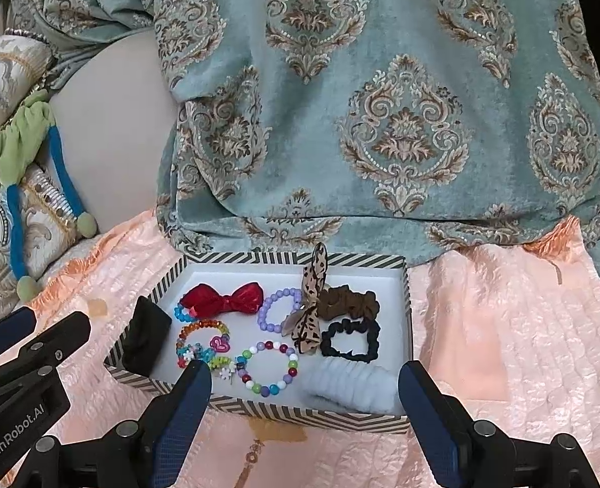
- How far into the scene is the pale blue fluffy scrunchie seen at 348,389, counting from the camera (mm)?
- Roughly 236 mm.
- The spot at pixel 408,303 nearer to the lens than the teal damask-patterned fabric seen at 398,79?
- yes
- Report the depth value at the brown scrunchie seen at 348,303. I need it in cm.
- Approximately 34.5 cm.
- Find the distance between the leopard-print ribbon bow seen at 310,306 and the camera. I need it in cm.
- About 35.3 cm from the camera.
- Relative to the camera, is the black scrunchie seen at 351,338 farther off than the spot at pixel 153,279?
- no
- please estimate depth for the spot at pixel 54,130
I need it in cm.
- About 66.3 cm from the camera.
